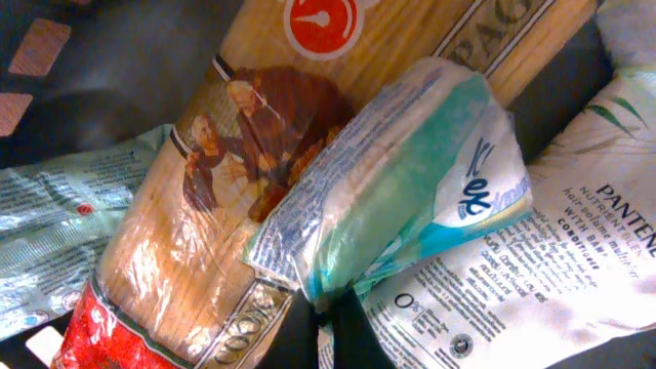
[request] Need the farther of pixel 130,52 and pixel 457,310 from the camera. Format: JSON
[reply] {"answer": "pixel 130,52"}
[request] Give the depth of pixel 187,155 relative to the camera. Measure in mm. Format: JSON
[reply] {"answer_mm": 104}
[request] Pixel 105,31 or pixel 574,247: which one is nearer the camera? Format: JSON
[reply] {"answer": "pixel 574,247"}
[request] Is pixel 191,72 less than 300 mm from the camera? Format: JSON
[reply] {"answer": true}
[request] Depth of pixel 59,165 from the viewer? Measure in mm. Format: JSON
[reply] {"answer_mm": 132}
